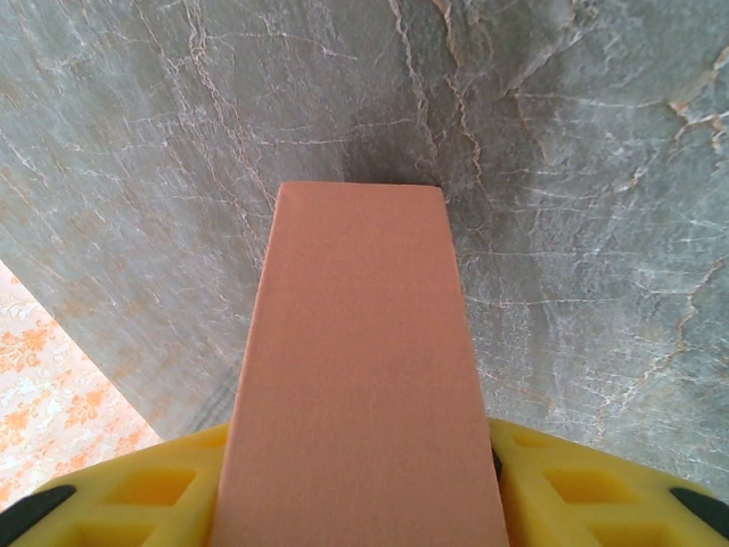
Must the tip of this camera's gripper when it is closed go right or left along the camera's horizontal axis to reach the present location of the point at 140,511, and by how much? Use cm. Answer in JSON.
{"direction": "left", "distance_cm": 3.0}

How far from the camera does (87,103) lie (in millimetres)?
157

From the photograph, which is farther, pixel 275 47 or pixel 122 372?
pixel 122 372

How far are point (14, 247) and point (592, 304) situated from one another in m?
0.386

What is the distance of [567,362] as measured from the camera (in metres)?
0.137

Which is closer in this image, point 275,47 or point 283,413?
point 283,413

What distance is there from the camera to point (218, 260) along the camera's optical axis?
0.636ft

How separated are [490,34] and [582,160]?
1.24 inches

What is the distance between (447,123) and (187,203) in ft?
0.378

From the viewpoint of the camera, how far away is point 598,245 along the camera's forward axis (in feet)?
0.340

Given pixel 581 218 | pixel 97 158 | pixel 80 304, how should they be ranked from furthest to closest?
pixel 80 304, pixel 97 158, pixel 581 218

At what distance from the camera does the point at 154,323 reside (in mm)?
298

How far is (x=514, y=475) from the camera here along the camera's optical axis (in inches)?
2.65

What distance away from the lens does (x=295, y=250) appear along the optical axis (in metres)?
0.091

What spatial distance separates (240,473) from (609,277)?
9.3cm

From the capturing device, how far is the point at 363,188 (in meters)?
0.105

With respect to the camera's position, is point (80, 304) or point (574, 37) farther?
point (80, 304)

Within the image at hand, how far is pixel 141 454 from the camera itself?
73 millimetres

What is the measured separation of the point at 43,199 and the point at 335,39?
0.716 ft

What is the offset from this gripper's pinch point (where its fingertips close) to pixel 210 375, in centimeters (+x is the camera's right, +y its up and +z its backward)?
(-11.6, -4.2, -22.9)

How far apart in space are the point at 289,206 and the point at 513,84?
0.053 meters

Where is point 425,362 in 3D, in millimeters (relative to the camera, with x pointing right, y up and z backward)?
(10, -16, -76)

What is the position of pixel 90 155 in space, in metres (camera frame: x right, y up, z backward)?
(-0.115, 0.047, -0.182)

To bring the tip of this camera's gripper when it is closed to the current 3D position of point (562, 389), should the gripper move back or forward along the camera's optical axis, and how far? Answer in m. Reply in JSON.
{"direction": "forward", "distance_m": 0.055}

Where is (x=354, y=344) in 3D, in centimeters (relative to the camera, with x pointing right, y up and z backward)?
(-0.2, -1.3, -7.8)

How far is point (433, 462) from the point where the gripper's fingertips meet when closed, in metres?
0.030

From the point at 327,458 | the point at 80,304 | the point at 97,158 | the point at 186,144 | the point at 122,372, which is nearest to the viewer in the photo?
the point at 327,458
